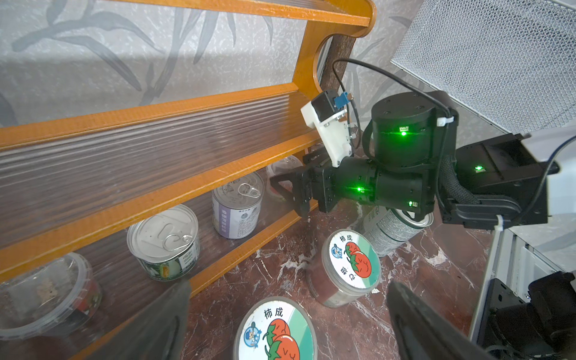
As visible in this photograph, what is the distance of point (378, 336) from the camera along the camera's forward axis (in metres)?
0.308

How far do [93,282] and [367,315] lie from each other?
1.201ft

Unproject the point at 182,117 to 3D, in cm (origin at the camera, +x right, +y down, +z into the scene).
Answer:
(-13.7, -7.6, 26.5)

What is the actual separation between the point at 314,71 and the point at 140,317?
387 mm

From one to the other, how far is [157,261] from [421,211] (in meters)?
0.303

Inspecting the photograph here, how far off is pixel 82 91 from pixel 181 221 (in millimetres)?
360

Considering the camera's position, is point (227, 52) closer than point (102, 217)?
No

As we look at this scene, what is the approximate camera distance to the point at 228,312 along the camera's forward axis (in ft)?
0.912

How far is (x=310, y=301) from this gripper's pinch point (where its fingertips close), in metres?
0.257

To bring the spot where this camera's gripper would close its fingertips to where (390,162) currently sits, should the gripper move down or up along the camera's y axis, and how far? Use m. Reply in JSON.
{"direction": "up", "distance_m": 0.067}

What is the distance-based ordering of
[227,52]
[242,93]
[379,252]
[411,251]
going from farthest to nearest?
[227,52] > [411,251] > [379,252] > [242,93]

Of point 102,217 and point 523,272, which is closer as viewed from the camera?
point 102,217

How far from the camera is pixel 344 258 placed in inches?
10.94

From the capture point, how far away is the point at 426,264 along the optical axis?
414mm

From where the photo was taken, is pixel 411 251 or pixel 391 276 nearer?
pixel 391 276

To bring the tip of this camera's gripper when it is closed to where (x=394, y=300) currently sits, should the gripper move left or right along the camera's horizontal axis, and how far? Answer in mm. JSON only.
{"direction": "right", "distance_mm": 47}

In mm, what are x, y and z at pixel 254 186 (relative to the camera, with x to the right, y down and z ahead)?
(-48, 11, 300)

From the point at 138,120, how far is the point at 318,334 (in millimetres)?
355

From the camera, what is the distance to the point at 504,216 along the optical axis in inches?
7.52

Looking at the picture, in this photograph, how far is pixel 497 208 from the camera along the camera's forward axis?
0.619ft

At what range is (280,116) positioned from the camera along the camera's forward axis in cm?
33.1

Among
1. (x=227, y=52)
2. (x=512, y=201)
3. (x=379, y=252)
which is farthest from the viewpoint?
(x=227, y=52)

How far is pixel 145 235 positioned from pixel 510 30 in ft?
2.506

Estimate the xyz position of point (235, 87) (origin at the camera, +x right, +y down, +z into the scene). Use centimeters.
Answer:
(-15.6, -26.3, 61.9)

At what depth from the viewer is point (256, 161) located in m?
0.246

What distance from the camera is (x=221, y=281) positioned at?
300mm

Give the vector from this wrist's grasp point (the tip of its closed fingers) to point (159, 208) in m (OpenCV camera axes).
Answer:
(-0.114, -0.026, 0.085)
